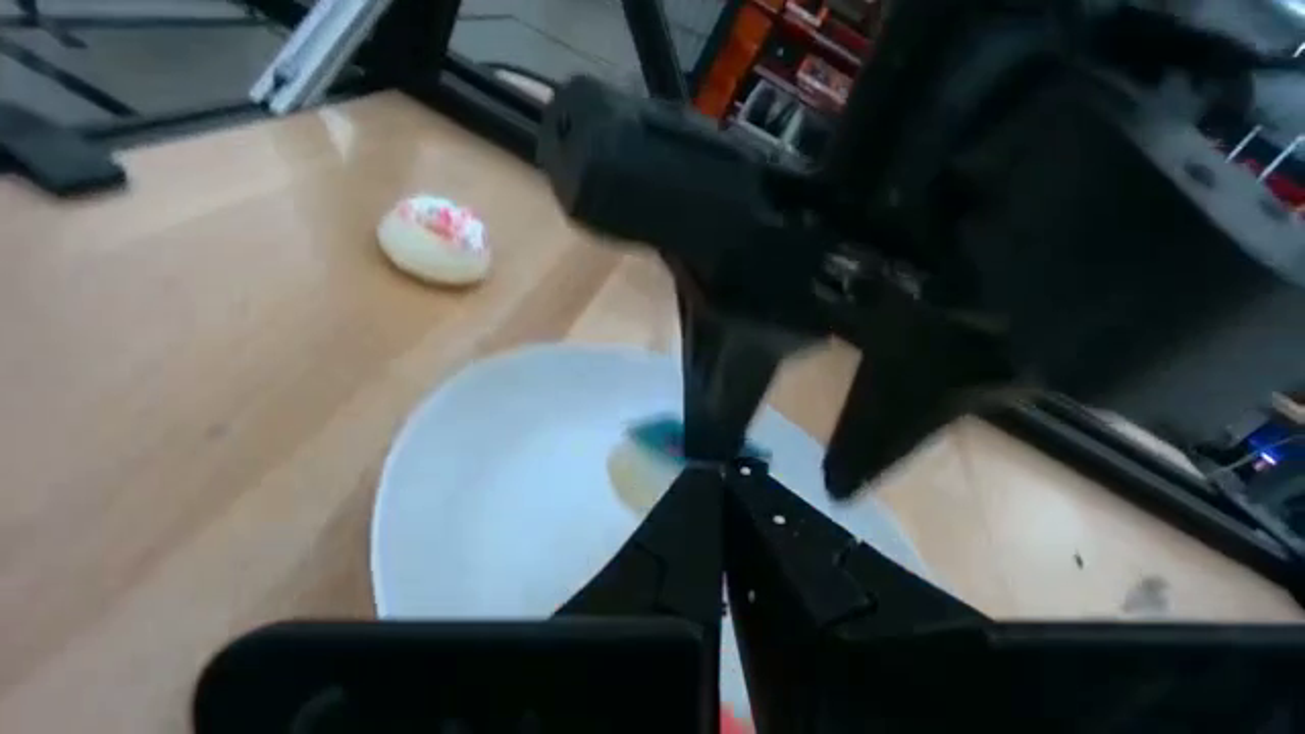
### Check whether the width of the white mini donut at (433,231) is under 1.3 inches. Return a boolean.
False

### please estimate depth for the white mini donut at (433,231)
Looking through the camera, the white mini donut at (433,231) is about 11.4 inches away.

